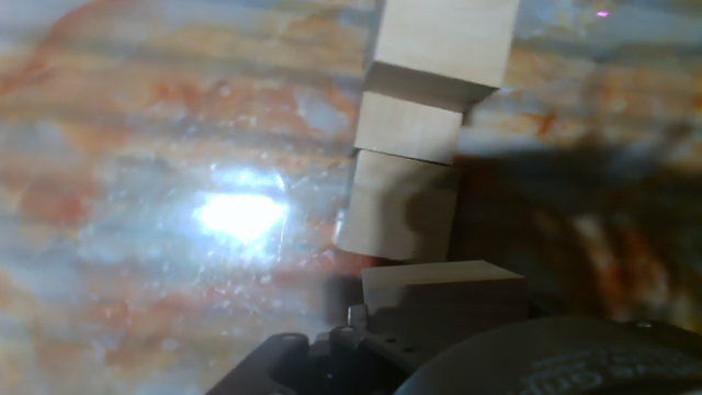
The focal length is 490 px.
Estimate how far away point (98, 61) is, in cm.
32.2
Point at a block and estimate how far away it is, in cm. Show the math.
Position in the image: (408, 130)
Endpoints: (359, 118), (456, 138)
Size in the image = sqrt((456 - 359)^2 + (138 - 118)^2) = 99 px
Physical size: about 5.7 cm
Distance = focal length * physical size / size in the image = 490 * 5.7 / 99 = 28.2 cm
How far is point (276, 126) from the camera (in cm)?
33.2
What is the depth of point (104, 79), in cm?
32.2
